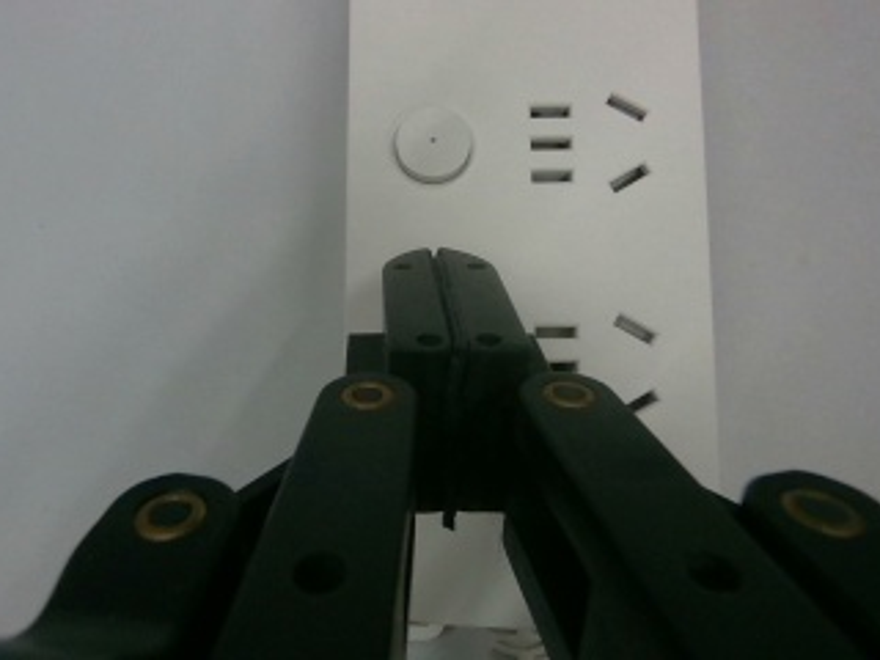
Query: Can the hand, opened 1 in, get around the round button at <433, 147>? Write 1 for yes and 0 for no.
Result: 1
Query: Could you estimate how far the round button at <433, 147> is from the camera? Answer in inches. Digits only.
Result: 4.5
